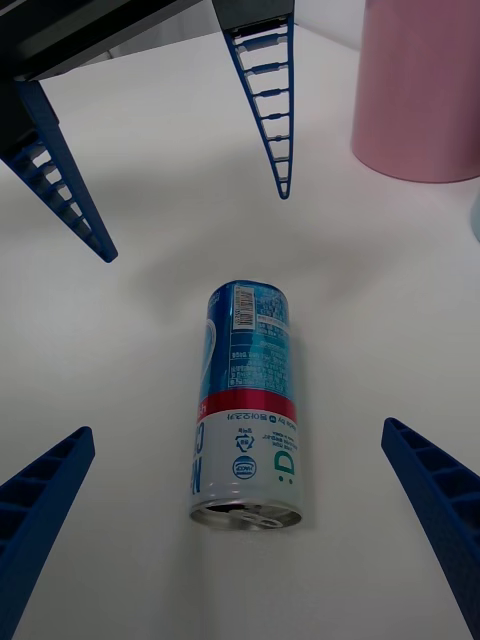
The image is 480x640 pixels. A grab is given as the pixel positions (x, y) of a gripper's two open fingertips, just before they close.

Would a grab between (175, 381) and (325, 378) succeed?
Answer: Yes

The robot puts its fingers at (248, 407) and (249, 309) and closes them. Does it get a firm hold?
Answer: No

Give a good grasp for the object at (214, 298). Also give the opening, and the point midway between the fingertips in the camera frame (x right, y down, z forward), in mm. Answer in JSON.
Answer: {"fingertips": [[184, 399], [313, 396]], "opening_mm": 73, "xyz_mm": [7, 42, 223]}

